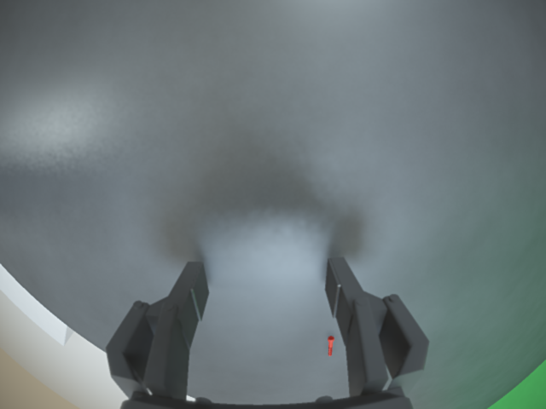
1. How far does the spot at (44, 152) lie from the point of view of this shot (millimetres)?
It's about 115 millimetres away.
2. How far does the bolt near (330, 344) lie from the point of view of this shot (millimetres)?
It's about 163 millimetres away.
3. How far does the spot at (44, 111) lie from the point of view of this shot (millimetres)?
It's about 106 millimetres away.
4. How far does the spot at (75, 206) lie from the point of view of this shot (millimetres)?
It's about 129 millimetres away.
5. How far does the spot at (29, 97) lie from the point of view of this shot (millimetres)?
It's about 101 millimetres away.
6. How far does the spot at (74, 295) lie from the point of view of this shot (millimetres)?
It's about 157 millimetres away.
